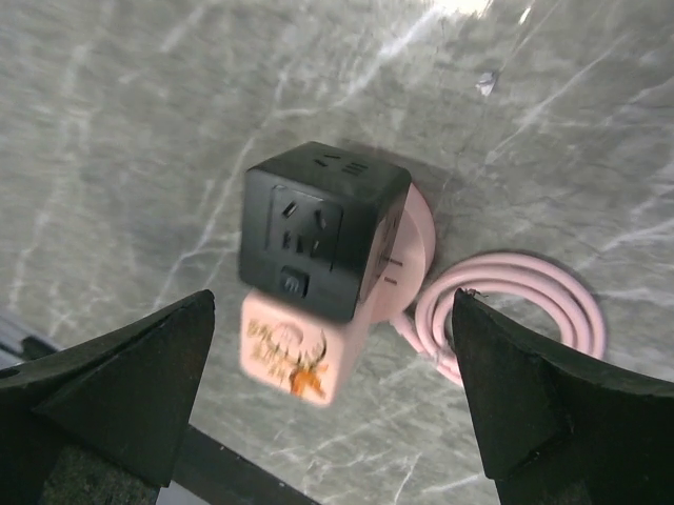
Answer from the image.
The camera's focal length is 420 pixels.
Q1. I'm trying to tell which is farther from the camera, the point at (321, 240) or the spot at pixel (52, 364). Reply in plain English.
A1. Probably the point at (321, 240).

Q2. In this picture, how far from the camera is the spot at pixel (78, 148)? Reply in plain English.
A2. Maybe 32.2cm.

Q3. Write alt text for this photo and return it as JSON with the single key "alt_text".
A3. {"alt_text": "A black cube-shaped power socket and a pink block with a deer design on a grey marbled surface, beside a coiled pink cord, seen between two dark gripper fingers."}

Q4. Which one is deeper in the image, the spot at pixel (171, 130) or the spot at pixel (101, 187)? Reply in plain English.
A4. The spot at pixel (101, 187).

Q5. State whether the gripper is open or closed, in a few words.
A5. The gripper is open.

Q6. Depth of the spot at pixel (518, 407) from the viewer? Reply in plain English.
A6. About 8.9cm from the camera.

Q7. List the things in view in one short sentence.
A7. There is a black cube with power sockets, a pink block with a deer picture, a round pink piece, a coiled pink cord and two dark gripper fingers over a grey marbled surface.

